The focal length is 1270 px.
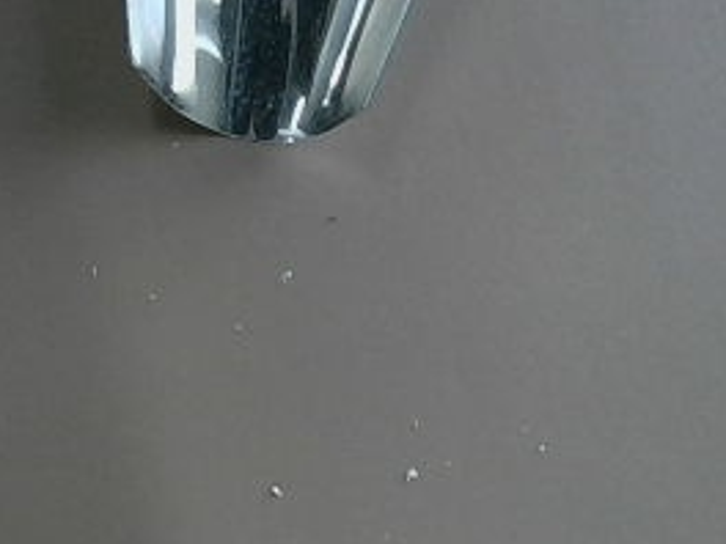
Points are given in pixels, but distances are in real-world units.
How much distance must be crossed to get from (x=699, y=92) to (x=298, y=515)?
169mm

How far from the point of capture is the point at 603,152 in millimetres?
372

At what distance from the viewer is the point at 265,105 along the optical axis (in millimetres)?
357

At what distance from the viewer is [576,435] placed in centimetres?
37.0

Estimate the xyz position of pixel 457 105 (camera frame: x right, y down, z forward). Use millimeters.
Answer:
(27, -48, 371)

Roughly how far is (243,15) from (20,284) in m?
0.102

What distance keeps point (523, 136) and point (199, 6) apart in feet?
0.329

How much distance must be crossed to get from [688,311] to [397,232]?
8.7 centimetres

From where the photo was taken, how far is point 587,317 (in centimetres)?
37.1

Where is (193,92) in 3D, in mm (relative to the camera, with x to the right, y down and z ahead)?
(-47, -51, 354)

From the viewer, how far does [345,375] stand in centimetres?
36.9

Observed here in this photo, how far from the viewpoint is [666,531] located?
37.0 centimetres

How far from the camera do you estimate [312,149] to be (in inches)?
14.55

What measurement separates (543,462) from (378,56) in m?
0.126

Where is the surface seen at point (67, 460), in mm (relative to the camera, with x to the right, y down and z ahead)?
(-86, 55, 366)

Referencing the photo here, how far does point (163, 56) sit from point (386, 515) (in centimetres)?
14.5

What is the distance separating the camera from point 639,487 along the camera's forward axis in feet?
1.214

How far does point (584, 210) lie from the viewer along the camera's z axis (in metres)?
0.371
